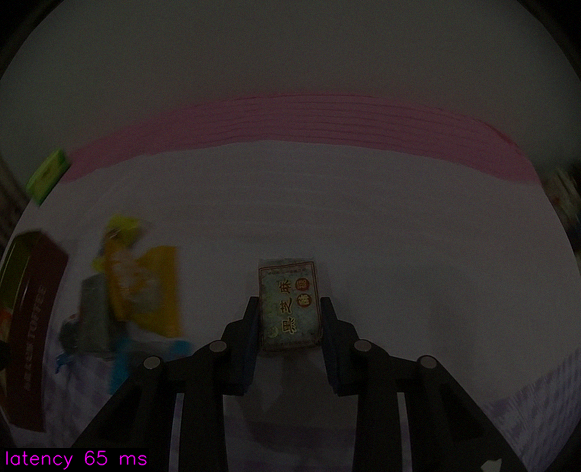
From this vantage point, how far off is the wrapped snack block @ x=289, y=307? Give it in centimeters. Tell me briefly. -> Approximately 10.6 centimeters.
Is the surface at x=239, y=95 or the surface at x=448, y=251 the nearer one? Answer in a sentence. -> It's the surface at x=448, y=251.
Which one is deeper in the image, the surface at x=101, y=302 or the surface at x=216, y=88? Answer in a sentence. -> The surface at x=216, y=88 is the farther one.
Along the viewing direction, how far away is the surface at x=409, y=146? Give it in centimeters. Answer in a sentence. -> It's roughly 21.3 centimeters from the lens.
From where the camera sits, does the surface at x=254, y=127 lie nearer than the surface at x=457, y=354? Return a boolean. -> false
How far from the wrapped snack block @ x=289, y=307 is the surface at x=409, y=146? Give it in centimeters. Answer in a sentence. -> They're about 22.8 centimeters apart.
